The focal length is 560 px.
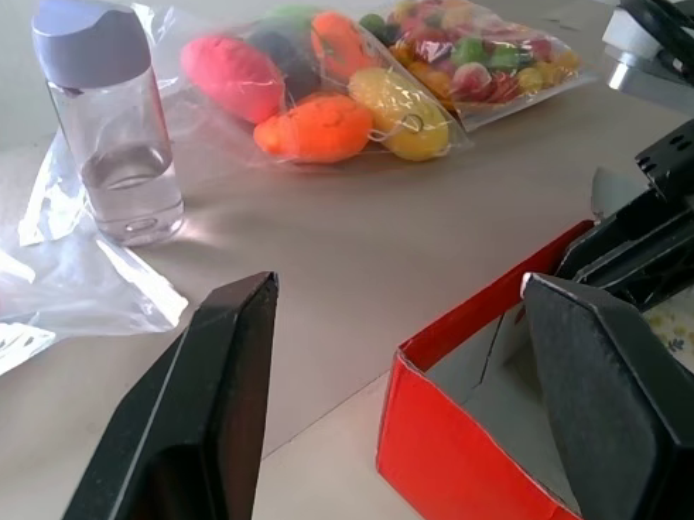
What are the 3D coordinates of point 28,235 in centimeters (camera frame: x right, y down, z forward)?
(-19.2, -1.5, 33.5)

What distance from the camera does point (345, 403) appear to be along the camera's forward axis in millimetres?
279

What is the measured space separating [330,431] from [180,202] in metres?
0.177

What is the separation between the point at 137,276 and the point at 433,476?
19.8cm

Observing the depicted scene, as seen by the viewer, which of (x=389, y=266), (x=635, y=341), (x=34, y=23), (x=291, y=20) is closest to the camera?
(x=635, y=341)

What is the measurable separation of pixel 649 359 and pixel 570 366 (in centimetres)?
1.5

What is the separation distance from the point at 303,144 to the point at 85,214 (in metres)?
0.146

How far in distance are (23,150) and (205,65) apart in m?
0.163

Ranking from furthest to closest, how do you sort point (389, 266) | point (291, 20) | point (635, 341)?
1. point (291, 20)
2. point (389, 266)
3. point (635, 341)

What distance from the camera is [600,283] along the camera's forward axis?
21.6 cm

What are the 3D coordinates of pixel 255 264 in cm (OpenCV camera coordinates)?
(-5.6, 0.3, 33.7)

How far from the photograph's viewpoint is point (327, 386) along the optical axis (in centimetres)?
28.1

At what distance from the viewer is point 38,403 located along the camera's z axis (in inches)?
10.85

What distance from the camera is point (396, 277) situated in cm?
33.4

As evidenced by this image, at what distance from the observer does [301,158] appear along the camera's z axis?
0.388 m

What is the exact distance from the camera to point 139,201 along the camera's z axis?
329 millimetres

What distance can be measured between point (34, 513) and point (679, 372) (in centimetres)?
26.4

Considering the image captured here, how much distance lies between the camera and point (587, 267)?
0.233 meters

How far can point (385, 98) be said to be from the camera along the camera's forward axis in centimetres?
40.9

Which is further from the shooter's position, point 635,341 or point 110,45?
point 110,45

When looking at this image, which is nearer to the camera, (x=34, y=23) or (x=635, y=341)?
(x=635, y=341)

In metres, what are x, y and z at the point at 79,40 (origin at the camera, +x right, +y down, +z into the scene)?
(-0.130, -0.108, 0.271)

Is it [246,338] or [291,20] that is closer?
[246,338]
